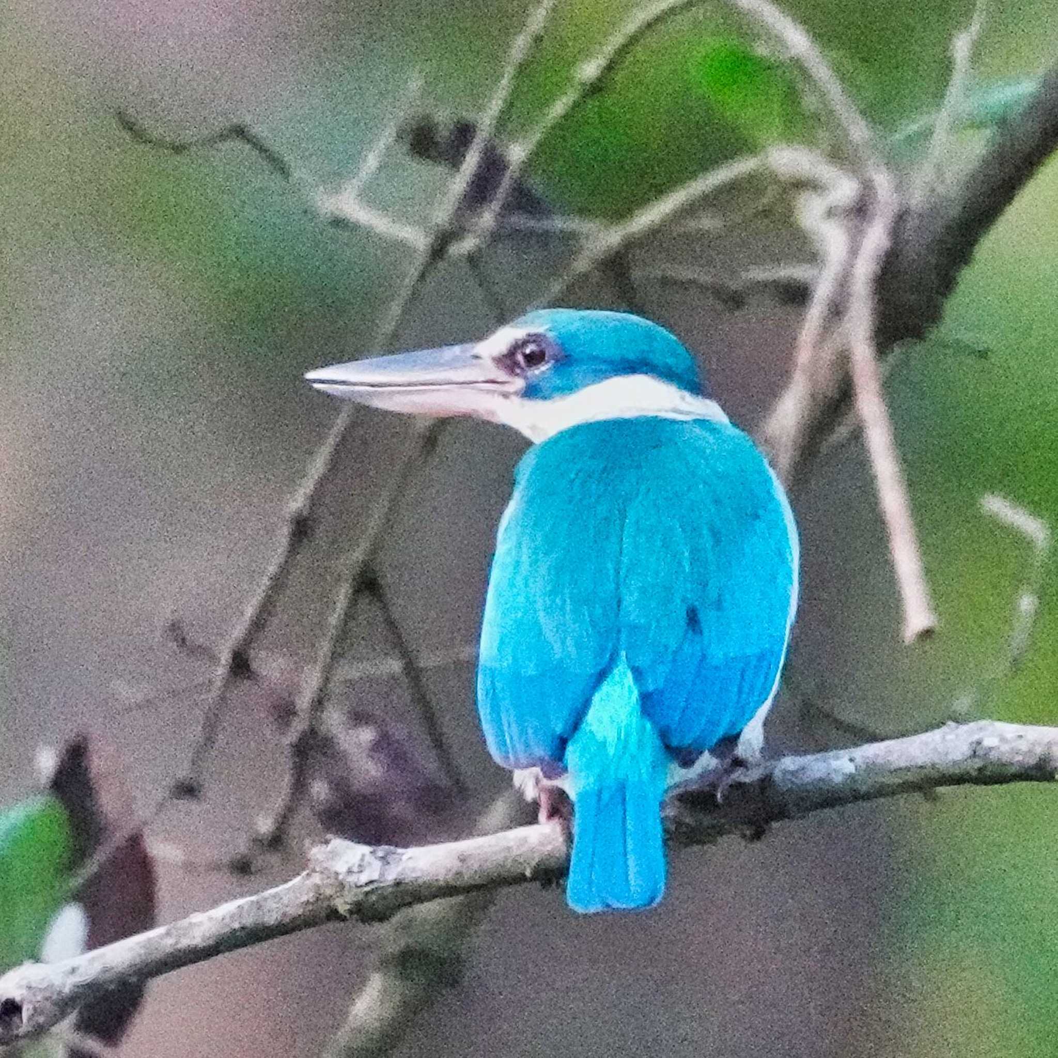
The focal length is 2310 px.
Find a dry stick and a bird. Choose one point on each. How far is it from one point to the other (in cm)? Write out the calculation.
Dry stick: at (880, 415), depth ~ 54.4 cm
Bird: at (615, 575), depth ~ 51.7 cm
Difference in the image plane ~ 7.4 cm
Depth difference = 54.4 - 51.7 = 2.7 cm
Distance = sqrt(difference in the image plane**2 + depth difference**2) = sqrt(7.4**2 + 2.7**2) = 7.9 cm
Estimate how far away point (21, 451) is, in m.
0.592
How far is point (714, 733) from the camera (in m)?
0.495
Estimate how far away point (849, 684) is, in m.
0.577
